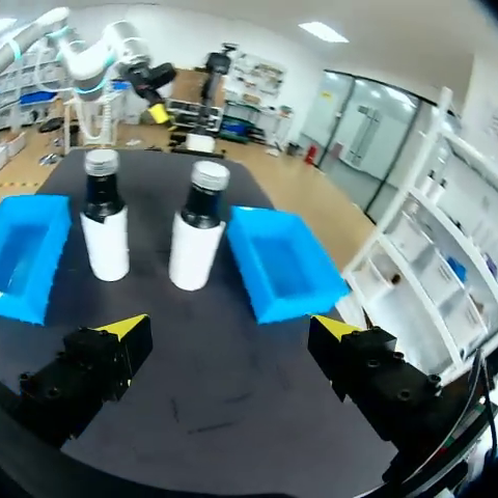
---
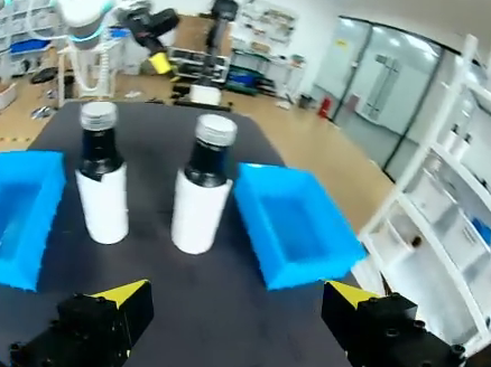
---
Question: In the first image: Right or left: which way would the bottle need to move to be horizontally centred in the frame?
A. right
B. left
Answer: A. right

